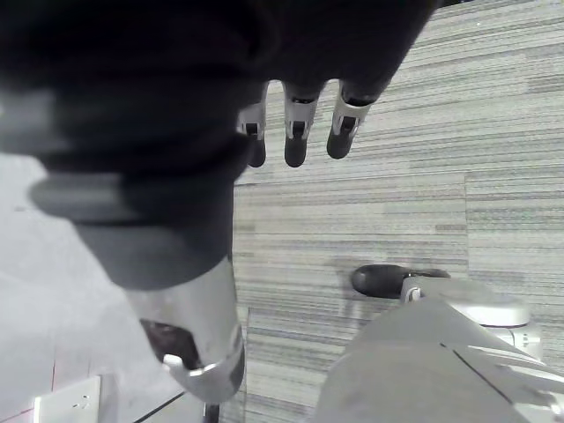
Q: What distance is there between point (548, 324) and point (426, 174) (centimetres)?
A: 36.7 centimetres.
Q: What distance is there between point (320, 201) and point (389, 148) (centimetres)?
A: 20.9 centimetres.
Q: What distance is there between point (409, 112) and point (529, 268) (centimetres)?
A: 41.9 centimetres.
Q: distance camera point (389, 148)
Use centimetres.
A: 65.4 centimetres.
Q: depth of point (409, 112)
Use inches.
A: 25.6 inches.
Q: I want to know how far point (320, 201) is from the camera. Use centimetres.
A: 69.7 centimetres.
